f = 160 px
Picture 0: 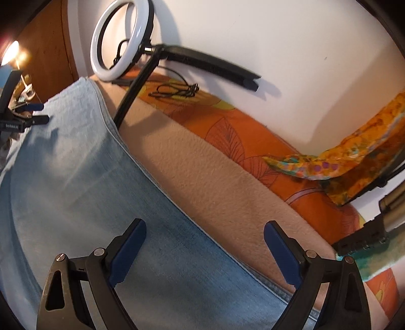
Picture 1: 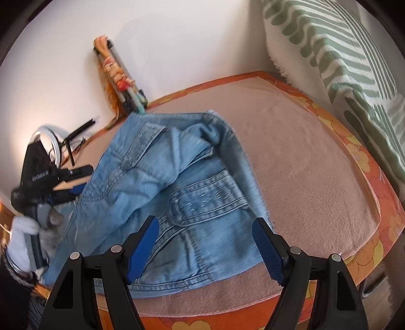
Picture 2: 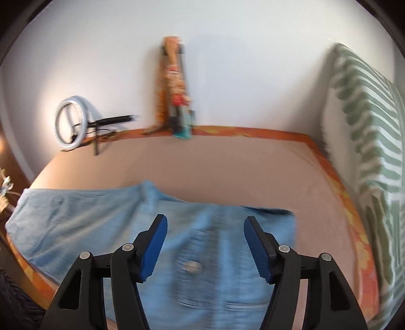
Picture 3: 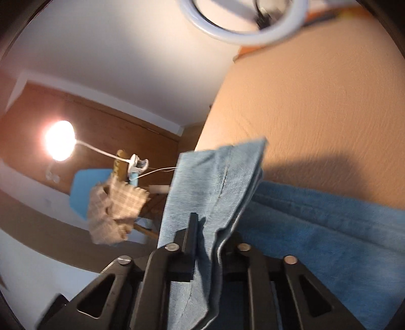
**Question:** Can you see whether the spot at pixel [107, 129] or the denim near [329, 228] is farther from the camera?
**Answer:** the spot at pixel [107, 129]

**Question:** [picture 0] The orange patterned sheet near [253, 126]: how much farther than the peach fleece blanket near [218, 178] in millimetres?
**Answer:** 46 mm

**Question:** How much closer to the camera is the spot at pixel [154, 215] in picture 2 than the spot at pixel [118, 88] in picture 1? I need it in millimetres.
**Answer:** 94 mm

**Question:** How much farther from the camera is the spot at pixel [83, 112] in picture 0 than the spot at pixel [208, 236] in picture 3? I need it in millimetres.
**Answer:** 102 mm

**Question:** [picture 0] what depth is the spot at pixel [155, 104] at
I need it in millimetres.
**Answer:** 202 mm

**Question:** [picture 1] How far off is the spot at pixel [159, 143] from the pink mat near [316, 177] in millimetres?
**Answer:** 238 mm

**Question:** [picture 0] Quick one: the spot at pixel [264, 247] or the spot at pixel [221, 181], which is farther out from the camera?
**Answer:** the spot at pixel [221, 181]

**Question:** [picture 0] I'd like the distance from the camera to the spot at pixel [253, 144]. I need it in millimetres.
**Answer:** 170 mm

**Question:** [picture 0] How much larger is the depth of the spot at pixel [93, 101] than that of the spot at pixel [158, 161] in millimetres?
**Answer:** 59 mm

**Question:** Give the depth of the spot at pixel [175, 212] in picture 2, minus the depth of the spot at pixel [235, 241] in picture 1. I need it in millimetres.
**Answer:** 106 mm

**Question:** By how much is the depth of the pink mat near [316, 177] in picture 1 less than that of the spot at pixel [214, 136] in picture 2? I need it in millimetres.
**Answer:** 298 mm

